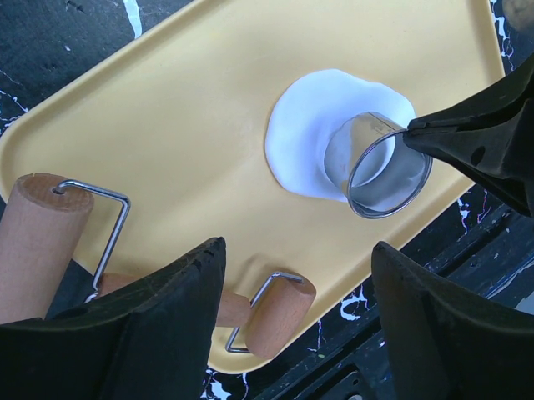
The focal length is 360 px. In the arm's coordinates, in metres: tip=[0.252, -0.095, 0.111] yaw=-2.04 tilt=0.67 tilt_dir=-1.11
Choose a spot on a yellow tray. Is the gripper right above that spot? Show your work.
Yellow tray: pixel (148, 131)
Where the gripper would land: (235, 186)
Offset right in the image ≈ -0.046 m
Offset up in the image ≈ 0.038 m
Image right, in the arm's axes = (cos(yaw), sin(yaw)) = (cos(-2.04), sin(-2.04)) = (-0.452, -0.892)
Image up, in the arm's axes = (-sin(yaw), cos(yaw)) = (0.892, -0.452)
Move = offset right × image right + offset up × image up = -0.046 × (-0.452, -0.892) + 0.038 × (0.892, -0.452) = (0.055, 0.024) m
New position = tip + move = (0.252, -0.095) + (0.055, 0.024) = (0.307, -0.071) m
Distance to move = √(0.055² + 0.024²) = 0.060 m
Lined up (within 0.02 m)? 0.060 ≥ 0.02, so no
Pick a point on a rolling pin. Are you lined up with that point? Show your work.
Rolling pin: pixel (234, 310)
Where the gripper would land: (235, 186)
Offset right in the image ≈ -0.012 m
Offset up in the image ≈ -0.073 m
Image right, in the arm's axes = (cos(yaw), sin(yaw)) = (cos(-2.04), sin(-2.04)) = (-0.452, -0.892)
Image up, in the arm's axes = (-sin(yaw), cos(yaw)) = (0.892, -0.452)
Move = offset right × image right + offset up × image up = -0.012 × (-0.452, -0.892) + (-0.073) × (0.892, -0.452) = (-0.060, 0.044) m
New position = tip + move = (0.252, -0.095) + (-0.060, 0.044) = (0.192, -0.051) m
Distance to move = √((-0.060)² + 0.044²) = 0.074 m
Lined up (within 0.02 m)? 0.074 ≥ 0.02, so no
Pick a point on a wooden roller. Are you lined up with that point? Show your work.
Wooden roller: pixel (44, 218)
Where the gripper would land: (235, 186)
Offset right in the image ≈ -0.092 m
Offset up in the image ≈ 0.013 m (measured in the arm's xy plane; from this camera angle, the point appears below the landing spot)
Image right, in the arm's axes = (cos(yaw), sin(yaw)) = (cos(-2.04), sin(-2.04)) = (-0.452, -0.892)
Image up, in the arm's axes = (-sin(yaw), cos(yaw)) = (0.892, -0.452)
Move = offset right × image right + offset up × image up = -0.092 × (-0.452, -0.892) + 0.013 × (0.892, -0.452) = (0.053, 0.076) m
New position = tip + move = (0.252, -0.095) + (0.053, 0.076) = (0.305, -0.019) m
Distance to move = √(0.053² + 0.076²) = 0.093 m
Lined up (within 0.02 m)? 0.093 ≥ 0.02, so no
